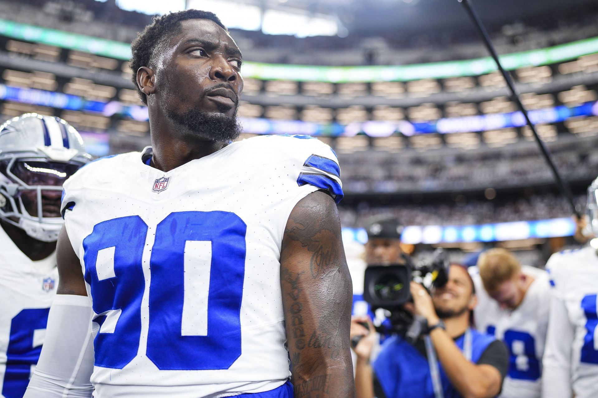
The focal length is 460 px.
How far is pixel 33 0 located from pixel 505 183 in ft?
98.2

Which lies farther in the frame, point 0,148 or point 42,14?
point 42,14

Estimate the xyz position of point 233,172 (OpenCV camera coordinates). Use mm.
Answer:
(-195, -80, 1380)

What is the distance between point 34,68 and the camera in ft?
80.4

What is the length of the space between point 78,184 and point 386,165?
31.4m

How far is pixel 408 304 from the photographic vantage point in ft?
8.71

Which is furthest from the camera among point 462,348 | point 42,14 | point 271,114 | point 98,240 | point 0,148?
point 271,114

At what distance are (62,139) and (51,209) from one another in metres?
0.37

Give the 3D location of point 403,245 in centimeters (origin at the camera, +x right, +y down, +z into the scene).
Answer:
(610, 269, 2709)

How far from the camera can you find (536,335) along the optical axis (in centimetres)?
354

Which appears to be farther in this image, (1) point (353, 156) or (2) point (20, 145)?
(1) point (353, 156)

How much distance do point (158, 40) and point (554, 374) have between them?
2908 millimetres

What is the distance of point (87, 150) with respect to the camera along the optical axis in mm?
24719

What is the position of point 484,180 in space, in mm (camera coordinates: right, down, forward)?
(11704, -1140, 29266)

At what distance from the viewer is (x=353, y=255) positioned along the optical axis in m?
6.82

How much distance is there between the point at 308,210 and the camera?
1.27 metres

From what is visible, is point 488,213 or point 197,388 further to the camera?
point 488,213

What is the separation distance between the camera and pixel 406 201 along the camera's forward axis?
32156 millimetres

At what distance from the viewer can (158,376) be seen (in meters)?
1.16

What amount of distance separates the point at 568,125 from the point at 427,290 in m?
30.6

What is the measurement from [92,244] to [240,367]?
0.60 m

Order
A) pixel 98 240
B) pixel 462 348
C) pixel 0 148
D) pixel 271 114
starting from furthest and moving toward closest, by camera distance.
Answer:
1. pixel 271 114
2. pixel 462 348
3. pixel 0 148
4. pixel 98 240

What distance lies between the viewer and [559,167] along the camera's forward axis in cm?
2794
